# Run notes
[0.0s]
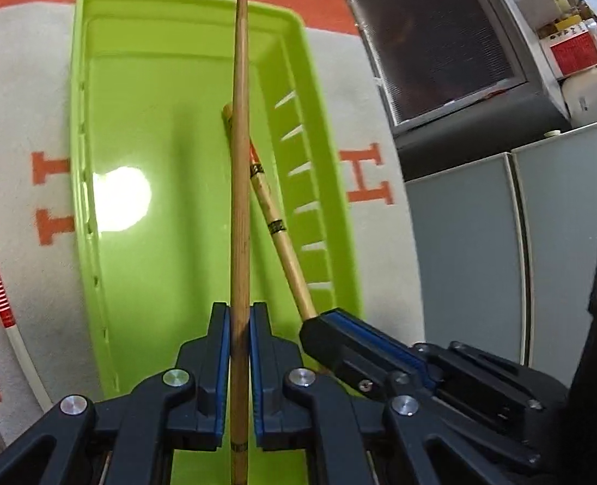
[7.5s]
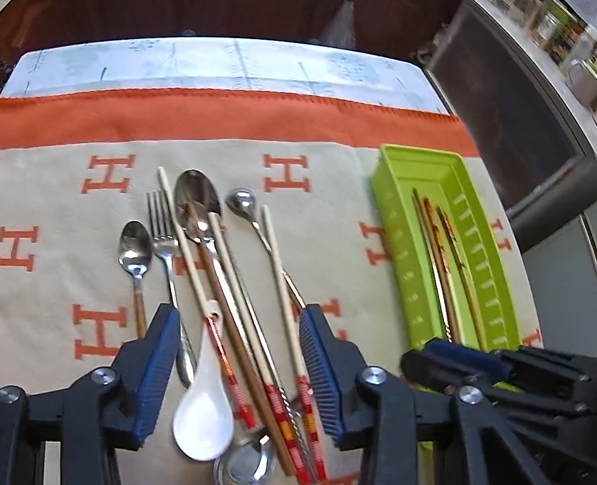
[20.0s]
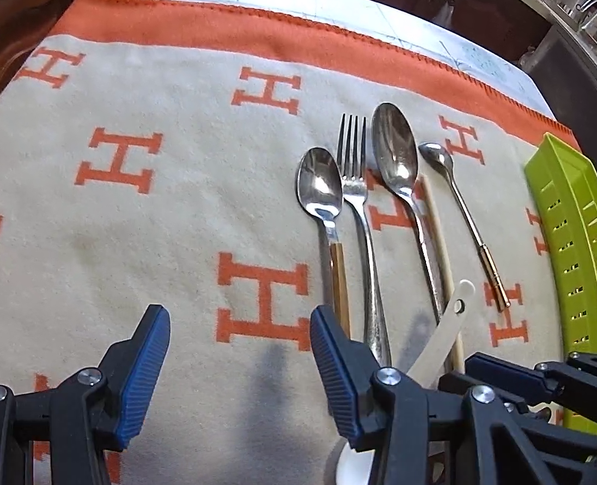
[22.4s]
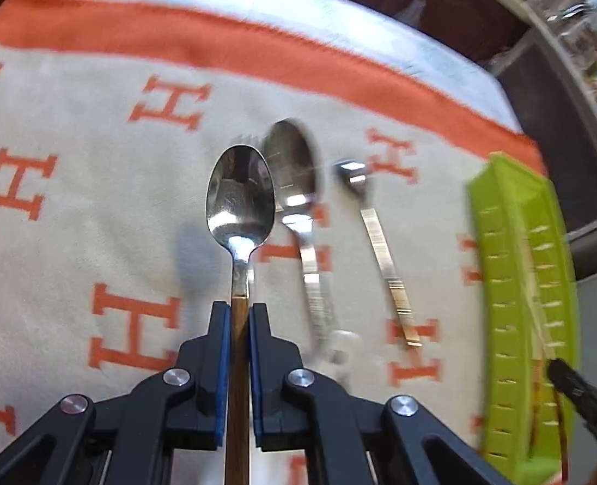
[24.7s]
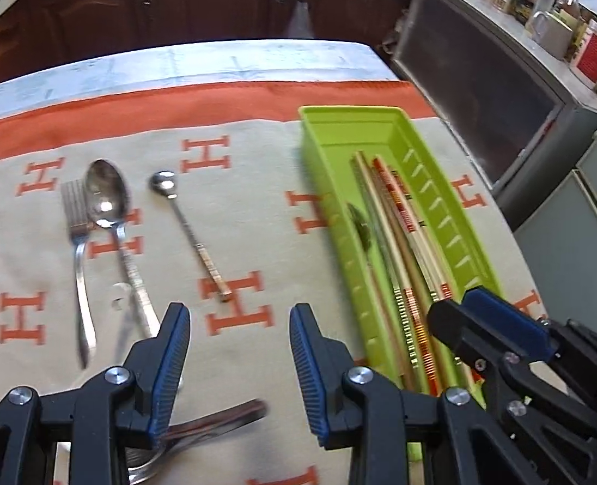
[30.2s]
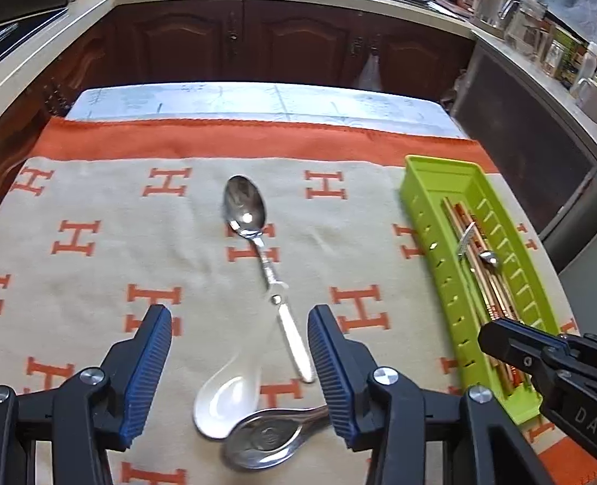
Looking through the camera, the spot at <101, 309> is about 22.8cm away.
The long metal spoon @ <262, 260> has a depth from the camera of 28.4cm.
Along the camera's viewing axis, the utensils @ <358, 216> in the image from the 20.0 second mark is 18.8cm out.
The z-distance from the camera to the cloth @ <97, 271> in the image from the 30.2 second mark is 24.7cm.
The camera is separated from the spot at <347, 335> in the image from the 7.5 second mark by 26.4cm.
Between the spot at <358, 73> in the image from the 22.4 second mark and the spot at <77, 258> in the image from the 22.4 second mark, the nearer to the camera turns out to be the spot at <77, 258> in the image from the 22.4 second mark.
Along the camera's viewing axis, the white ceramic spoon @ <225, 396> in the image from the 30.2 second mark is 20.6cm out.
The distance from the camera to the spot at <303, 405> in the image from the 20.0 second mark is 14.0cm.
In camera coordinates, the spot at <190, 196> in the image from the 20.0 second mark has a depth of 16.4cm.
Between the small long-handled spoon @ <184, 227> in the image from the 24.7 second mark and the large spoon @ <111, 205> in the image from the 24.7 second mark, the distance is 6.3cm.
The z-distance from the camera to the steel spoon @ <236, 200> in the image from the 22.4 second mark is 13.3cm.
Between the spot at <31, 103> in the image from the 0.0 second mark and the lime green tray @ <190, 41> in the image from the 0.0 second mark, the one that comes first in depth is the spot at <31, 103> in the image from the 0.0 second mark.
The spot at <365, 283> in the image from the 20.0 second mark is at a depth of 17.3cm.
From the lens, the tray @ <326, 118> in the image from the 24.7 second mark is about 29.7cm away.
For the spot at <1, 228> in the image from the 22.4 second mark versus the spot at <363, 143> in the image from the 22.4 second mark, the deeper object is the spot at <363, 143> in the image from the 22.4 second mark.
